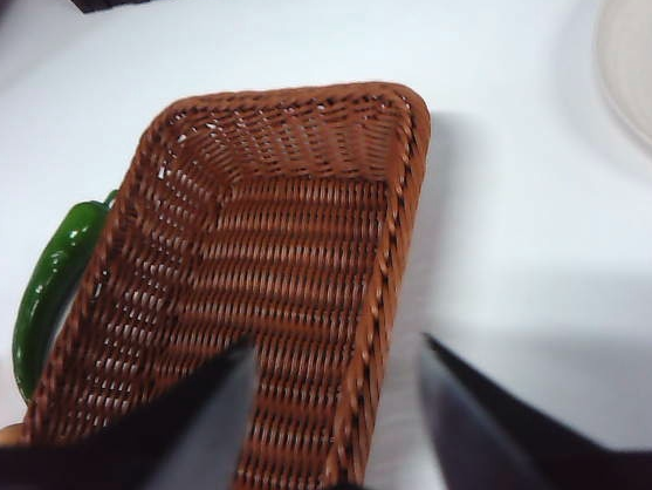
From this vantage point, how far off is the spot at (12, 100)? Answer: It's roughly 571 mm from the lens.
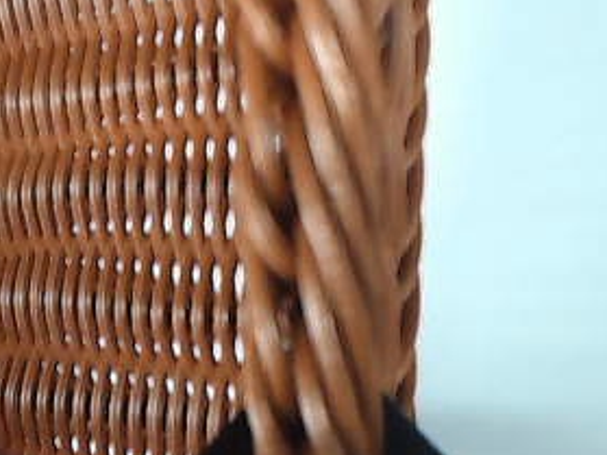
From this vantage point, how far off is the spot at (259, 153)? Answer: It's roughly 101 mm from the lens.
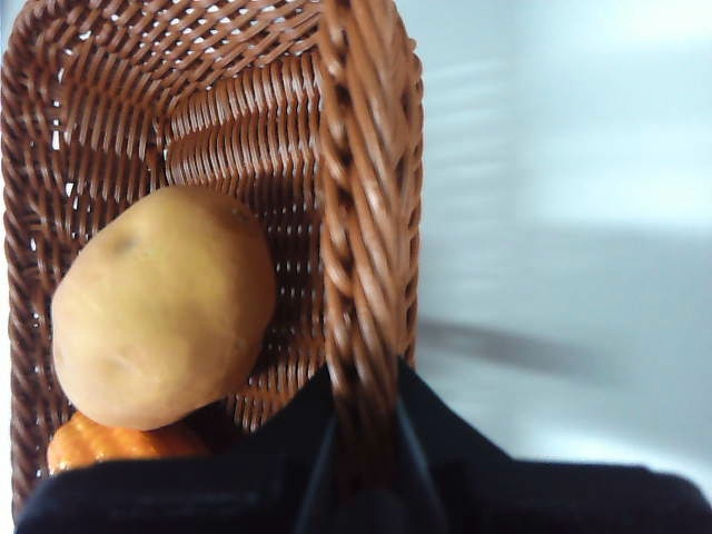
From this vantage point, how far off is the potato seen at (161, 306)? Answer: It's roughly 165 mm from the lens.
